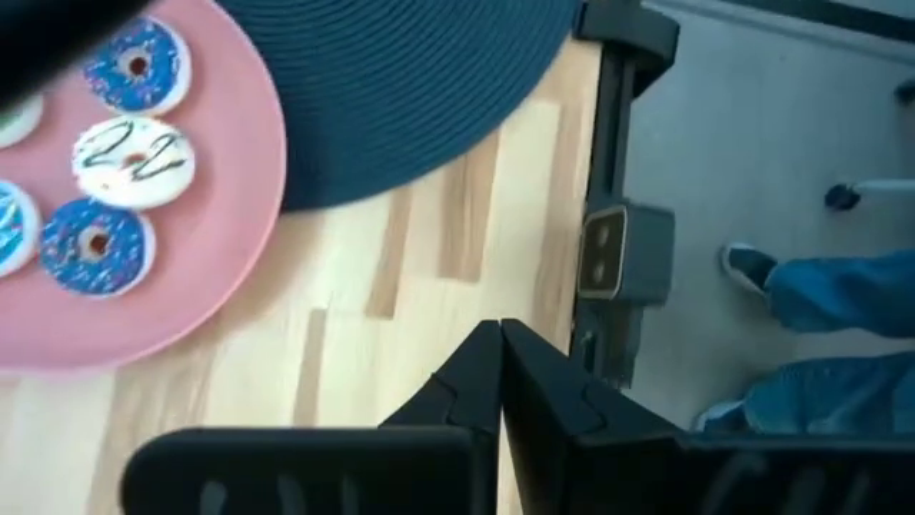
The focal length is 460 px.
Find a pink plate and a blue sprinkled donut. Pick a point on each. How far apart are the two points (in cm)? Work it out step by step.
Pink plate: pixel (65, 331), depth ≈ 21.6 cm
Blue sprinkled donut: pixel (96, 236), depth ≈ 21.5 cm
Difference across the image ≈ 4.7 cm
Depth difference = 21.6 − 21.5 = 0.1 cm
Straight-line distance = √(difference across the image² + depth difference²) = √(4.7² + 0.1²) = 4.7 cm
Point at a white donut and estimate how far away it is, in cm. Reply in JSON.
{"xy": [135, 163], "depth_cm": 21.0}
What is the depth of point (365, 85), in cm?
25.5
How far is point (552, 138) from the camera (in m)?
0.265
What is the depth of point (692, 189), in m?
1.134
